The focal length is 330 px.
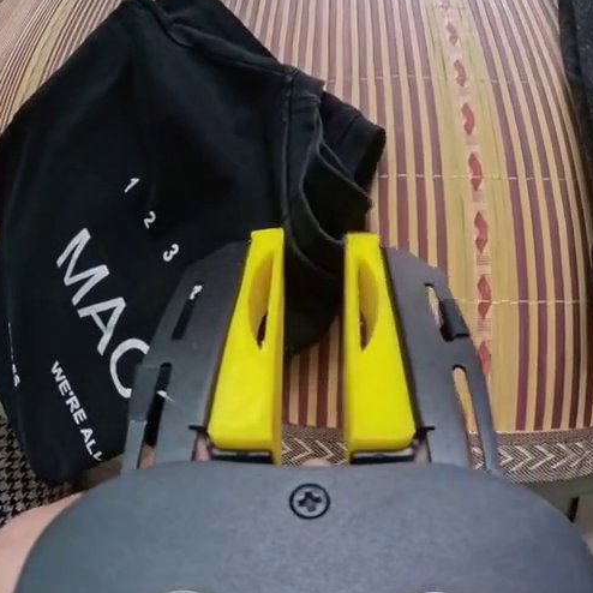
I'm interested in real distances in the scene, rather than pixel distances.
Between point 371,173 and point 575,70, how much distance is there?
16.8 centimetres

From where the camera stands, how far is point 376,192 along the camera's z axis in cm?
20.3

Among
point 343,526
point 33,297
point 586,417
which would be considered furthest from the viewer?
point 33,297

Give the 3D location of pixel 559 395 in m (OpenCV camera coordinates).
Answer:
(0.162, 0.069, 0.167)

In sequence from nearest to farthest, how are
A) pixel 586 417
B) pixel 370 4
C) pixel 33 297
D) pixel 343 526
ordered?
1. pixel 343 526
2. pixel 586 417
3. pixel 370 4
4. pixel 33 297

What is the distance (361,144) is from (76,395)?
29.0 cm

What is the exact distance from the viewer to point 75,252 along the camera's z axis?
0.241 metres

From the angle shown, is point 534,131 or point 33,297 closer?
point 534,131

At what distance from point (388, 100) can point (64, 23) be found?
441 millimetres

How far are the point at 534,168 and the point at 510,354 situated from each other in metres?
0.123

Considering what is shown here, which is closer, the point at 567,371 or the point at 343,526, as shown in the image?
the point at 343,526

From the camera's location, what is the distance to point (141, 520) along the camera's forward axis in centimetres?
4.7

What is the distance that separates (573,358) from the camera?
0.542 ft

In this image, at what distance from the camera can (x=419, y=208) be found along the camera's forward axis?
19.6cm

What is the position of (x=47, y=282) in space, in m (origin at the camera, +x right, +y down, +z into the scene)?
(-0.215, -0.004, 0.247)

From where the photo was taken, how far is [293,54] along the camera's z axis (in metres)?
0.221

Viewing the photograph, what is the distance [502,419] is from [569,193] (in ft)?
0.503

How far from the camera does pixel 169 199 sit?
219 mm

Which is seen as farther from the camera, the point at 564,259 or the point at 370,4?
the point at 370,4

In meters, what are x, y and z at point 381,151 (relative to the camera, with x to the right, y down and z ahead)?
(0.053, -0.091, 0.194)

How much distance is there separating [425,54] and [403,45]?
0.062 feet

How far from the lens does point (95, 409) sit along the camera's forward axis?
23.8 cm

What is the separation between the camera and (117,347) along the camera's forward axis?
23.5 centimetres
